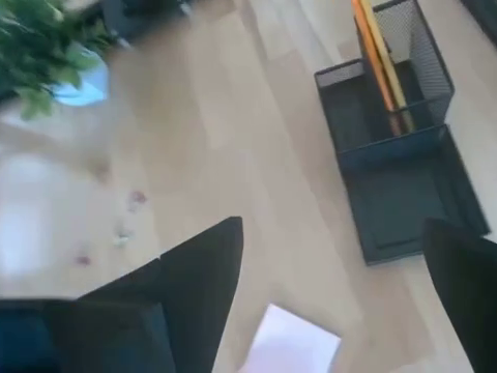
**What direction, left or right, puts the gripper in line with the orange-brown pencil near (x=373, y=58)?**
right

**Tell me the along-axis distance from the gripper's tips to the orange-brown pencil near (x=373, y=58). Use cm.**
21.6 centimetres

